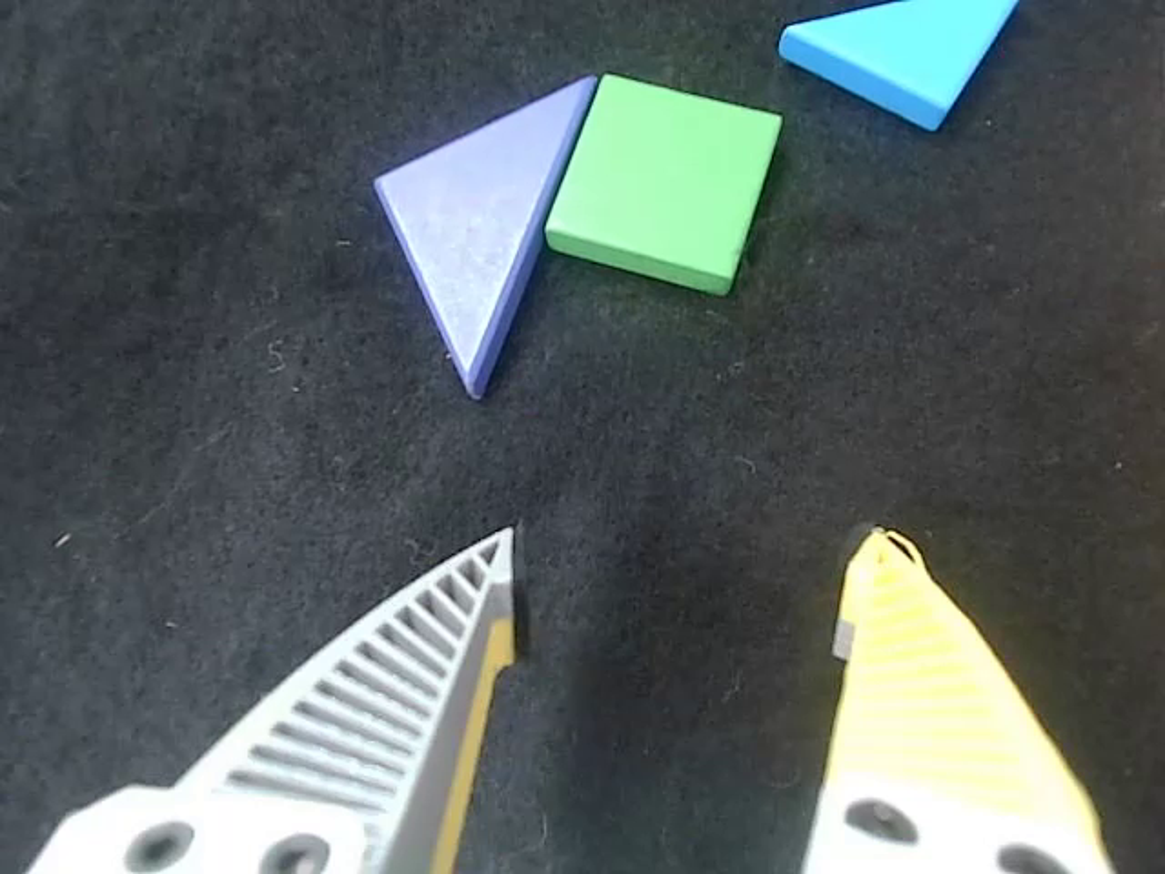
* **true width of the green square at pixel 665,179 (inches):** 1.5
